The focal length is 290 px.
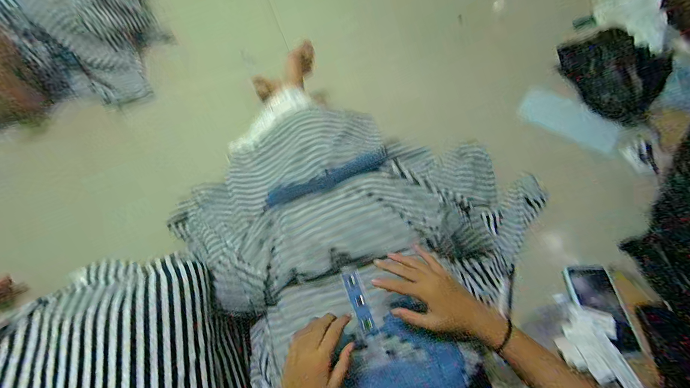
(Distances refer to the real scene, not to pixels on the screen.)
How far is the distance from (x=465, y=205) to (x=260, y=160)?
41.9 cm

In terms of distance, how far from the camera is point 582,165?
0.810 m

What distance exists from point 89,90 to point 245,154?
0.582m

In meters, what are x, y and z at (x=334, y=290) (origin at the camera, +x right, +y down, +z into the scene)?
(-0.016, 0.153, 0.464)

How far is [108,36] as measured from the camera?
2.633 ft

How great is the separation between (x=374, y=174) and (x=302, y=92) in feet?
0.969

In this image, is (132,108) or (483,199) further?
(132,108)

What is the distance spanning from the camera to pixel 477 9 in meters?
1.067

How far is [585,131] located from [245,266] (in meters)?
0.873

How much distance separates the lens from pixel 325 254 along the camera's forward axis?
45.9 centimetres

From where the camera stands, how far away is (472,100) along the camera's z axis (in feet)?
3.623

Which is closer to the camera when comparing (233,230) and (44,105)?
(233,230)

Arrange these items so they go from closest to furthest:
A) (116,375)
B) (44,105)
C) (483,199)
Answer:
(116,375) < (483,199) < (44,105)

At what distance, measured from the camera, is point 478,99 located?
1.044m

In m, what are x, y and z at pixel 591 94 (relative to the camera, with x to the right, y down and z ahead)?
(0.613, -0.248, 0.731)

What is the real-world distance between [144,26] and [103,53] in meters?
0.150

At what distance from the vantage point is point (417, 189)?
19.36 inches

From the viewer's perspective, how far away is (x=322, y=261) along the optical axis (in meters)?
0.457

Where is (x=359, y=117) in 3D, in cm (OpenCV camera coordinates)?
(3.4, -17.7, 67.8)

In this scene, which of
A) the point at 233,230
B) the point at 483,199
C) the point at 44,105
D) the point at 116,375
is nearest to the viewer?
the point at 116,375

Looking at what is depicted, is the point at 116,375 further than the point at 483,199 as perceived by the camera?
No

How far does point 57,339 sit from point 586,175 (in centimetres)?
114.2

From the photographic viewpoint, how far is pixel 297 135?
23.66 inches
